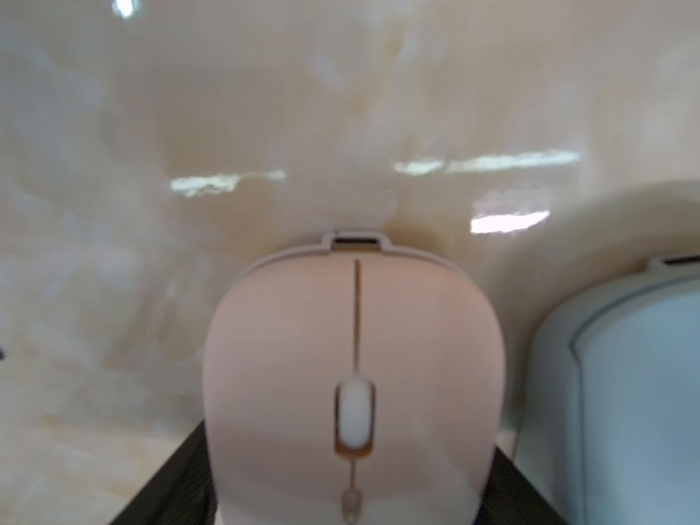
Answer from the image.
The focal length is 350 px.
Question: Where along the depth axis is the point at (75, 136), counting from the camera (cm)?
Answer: Around 5.7cm

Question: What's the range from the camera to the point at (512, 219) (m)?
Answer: Around 0.068m

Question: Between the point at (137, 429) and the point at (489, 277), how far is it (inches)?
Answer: Around 3.9in

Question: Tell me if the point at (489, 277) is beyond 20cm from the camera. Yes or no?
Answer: No

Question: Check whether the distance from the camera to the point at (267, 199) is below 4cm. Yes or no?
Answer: No

